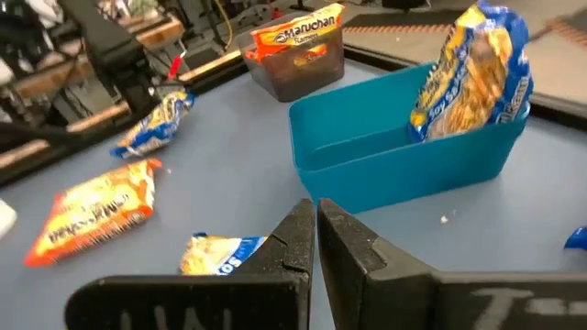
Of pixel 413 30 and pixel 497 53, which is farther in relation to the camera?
pixel 413 30

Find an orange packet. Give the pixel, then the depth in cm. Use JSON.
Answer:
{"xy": [298, 41], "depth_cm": 42.2}

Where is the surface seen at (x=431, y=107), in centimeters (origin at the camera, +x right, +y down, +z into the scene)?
(13.3, -5.4, 28.6)

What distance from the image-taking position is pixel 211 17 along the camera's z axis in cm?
389.3

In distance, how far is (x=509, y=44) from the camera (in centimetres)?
20.8

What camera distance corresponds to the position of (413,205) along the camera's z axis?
0.868ft

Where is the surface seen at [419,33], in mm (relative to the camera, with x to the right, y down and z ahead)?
(1070, -1095, 2510)

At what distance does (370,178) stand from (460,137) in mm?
72

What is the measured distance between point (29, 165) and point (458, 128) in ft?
2.21

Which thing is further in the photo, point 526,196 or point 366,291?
point 526,196

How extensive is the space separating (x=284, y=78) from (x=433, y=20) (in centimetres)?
275.6

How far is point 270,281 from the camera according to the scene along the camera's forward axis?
36mm

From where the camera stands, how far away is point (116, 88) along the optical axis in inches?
23.41

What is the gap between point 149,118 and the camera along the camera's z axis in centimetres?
48.1

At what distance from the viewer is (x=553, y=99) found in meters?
0.29

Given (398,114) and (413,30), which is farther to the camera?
(413,30)

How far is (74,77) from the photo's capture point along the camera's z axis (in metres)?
1.36

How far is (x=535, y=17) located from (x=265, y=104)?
8.573 ft

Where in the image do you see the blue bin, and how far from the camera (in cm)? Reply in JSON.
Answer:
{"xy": [403, 157], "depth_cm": 22.8}
